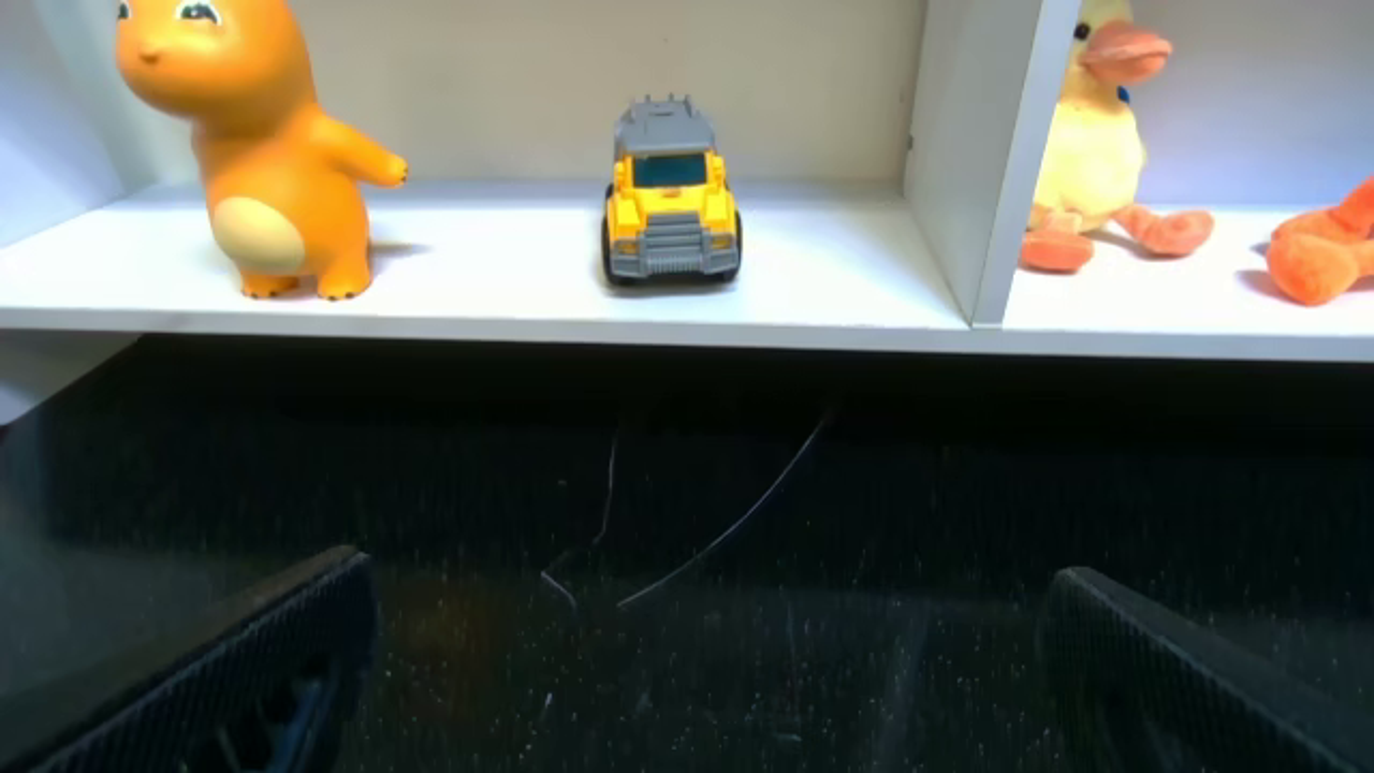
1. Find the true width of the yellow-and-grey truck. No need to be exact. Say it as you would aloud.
Five centimetres.
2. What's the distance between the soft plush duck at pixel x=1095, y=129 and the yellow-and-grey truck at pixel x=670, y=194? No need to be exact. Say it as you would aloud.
Twenty centimetres.
